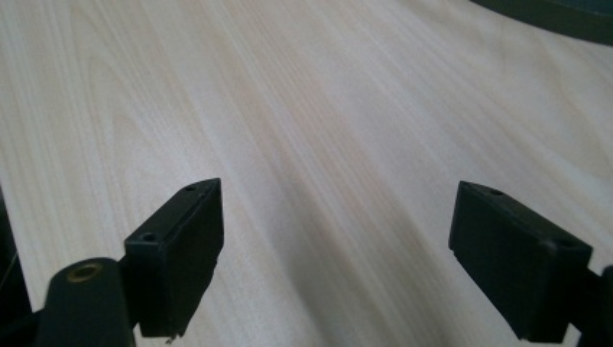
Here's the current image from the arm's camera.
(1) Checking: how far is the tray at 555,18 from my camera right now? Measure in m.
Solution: ~0.136 m
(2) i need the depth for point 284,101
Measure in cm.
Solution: ~15.0 cm
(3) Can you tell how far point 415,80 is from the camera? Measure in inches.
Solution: ~5.7 in
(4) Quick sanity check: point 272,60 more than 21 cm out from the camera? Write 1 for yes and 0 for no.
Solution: 0
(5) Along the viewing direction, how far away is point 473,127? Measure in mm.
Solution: ~134 mm
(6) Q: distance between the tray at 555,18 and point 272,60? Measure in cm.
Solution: ~12.8 cm
